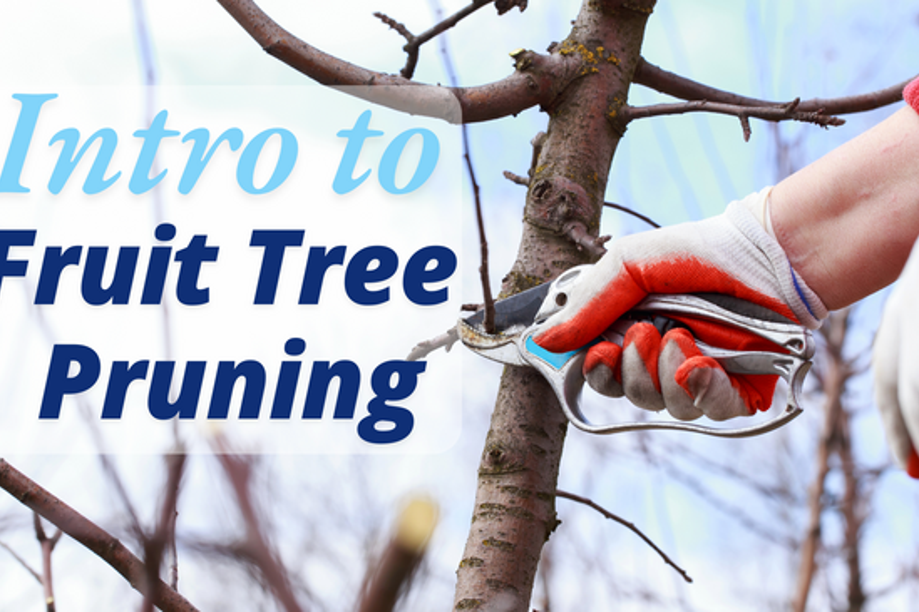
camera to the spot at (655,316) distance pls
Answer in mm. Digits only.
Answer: 581
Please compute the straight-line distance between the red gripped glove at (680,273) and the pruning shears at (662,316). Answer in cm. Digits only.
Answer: 2.9
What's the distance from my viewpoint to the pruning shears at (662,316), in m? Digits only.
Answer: 0.580
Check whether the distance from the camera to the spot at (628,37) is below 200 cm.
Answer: yes
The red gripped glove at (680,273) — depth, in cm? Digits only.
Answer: 56.9
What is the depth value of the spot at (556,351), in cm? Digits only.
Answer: 56.6
